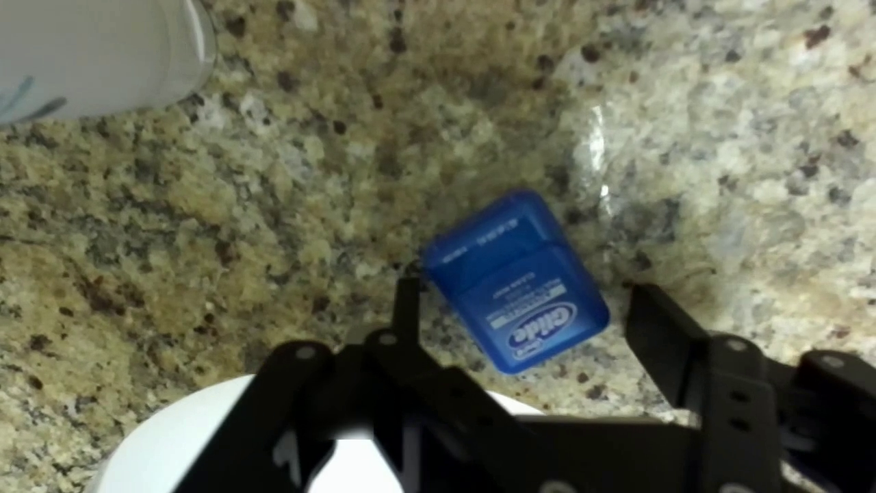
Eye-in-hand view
For a two-finger grasp, how wide is the small blue container? (Unit: cm) Tell me briefly.
=> Best guess: 3.8 centimetres.
Range to the small blue container? (Unit: cm) Tell me briefly.
=> Roughly 14.4 centimetres from the viewpoint.
